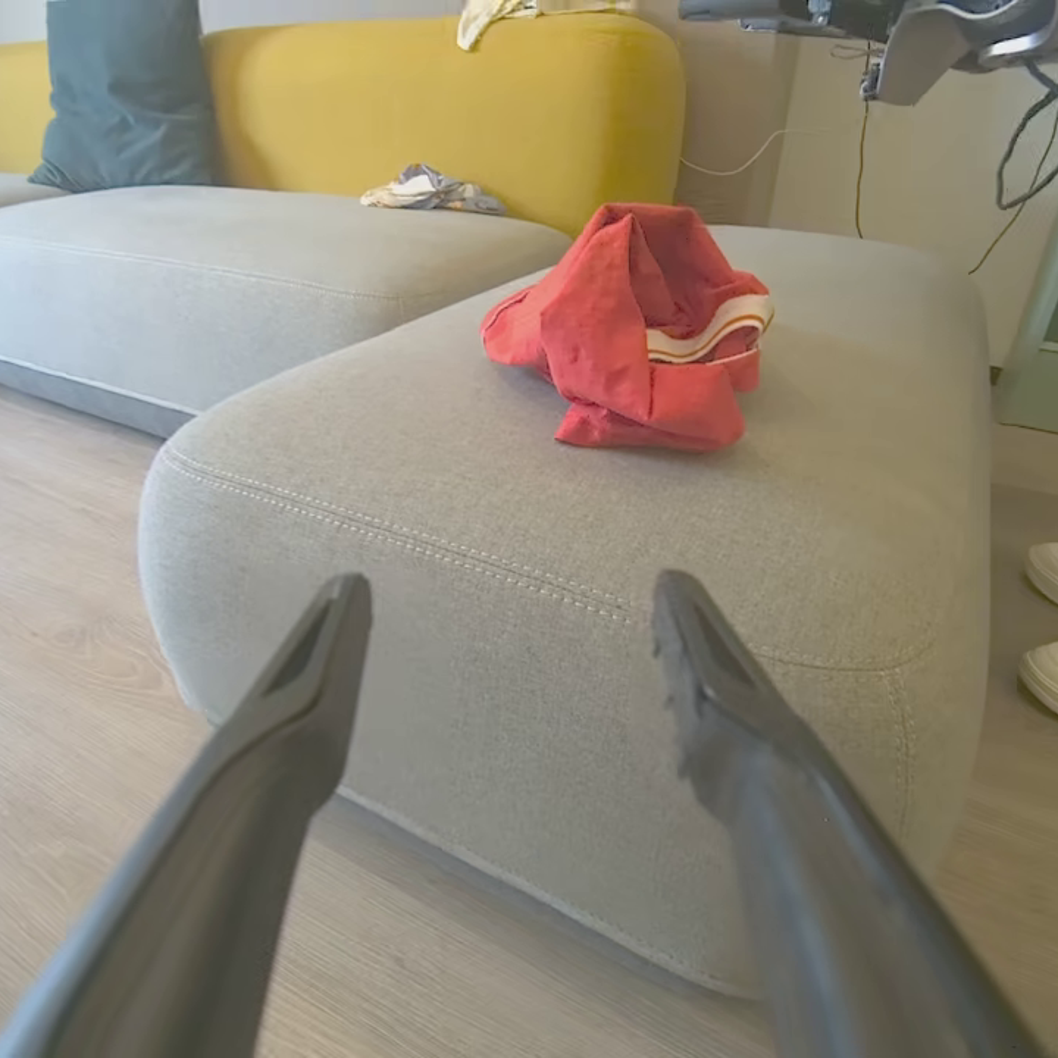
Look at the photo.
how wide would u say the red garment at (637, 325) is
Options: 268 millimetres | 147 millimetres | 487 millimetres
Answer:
147 millimetres
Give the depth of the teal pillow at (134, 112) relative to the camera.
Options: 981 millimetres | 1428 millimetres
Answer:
1428 millimetres
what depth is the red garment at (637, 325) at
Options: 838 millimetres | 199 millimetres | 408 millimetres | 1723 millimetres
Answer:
408 millimetres
